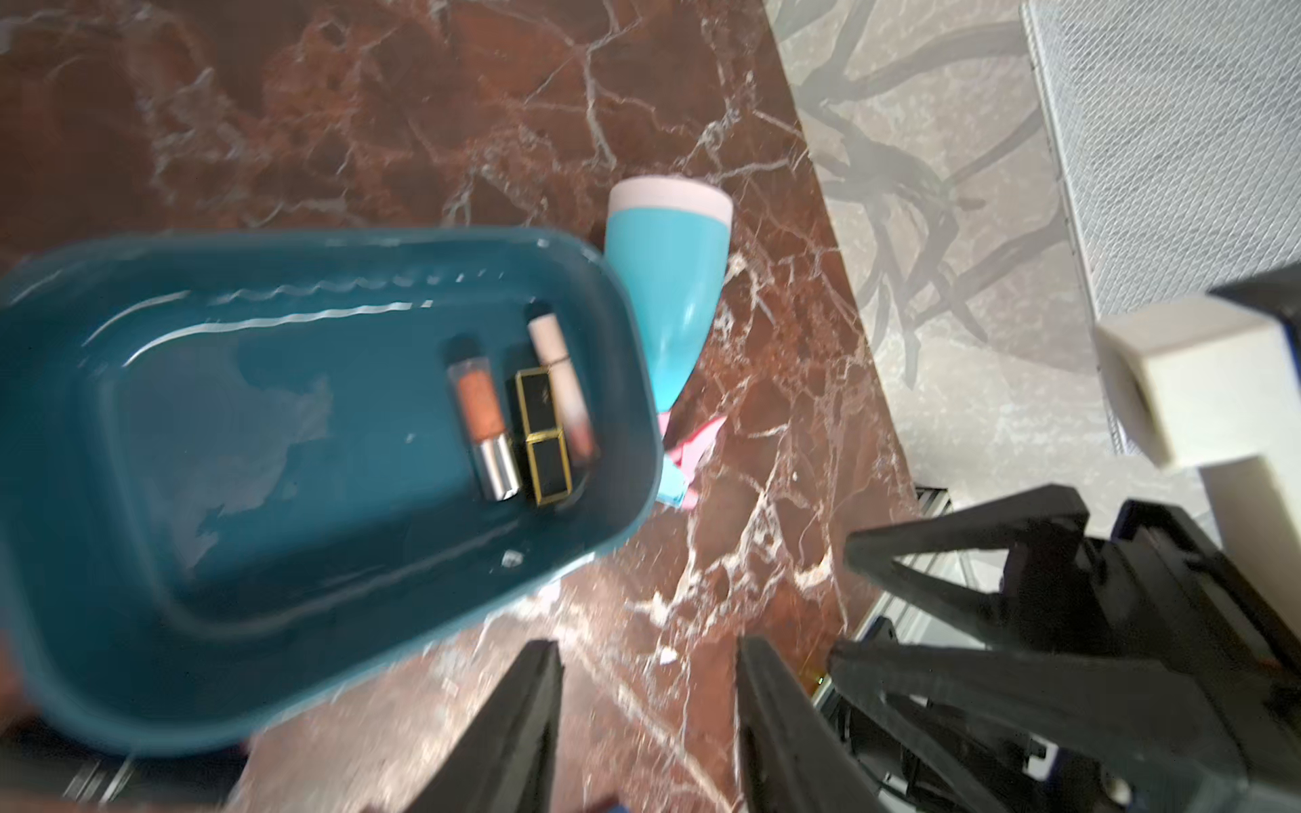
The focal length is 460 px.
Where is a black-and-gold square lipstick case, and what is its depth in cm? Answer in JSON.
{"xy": [544, 435], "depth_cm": 27.3}
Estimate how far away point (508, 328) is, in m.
0.287
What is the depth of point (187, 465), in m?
0.199
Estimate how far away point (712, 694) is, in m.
0.364
